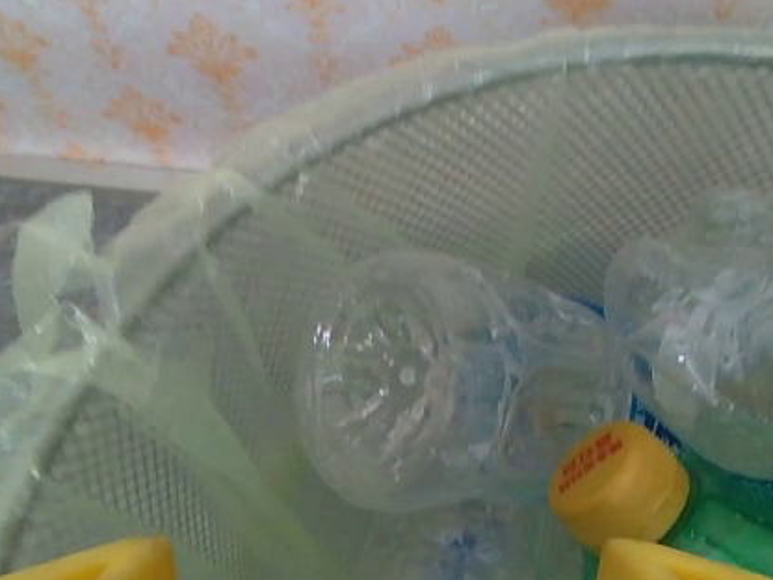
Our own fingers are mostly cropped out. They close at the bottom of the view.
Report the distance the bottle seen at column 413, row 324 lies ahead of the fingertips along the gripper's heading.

9.0 cm

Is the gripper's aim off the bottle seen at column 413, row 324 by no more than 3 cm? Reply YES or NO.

YES

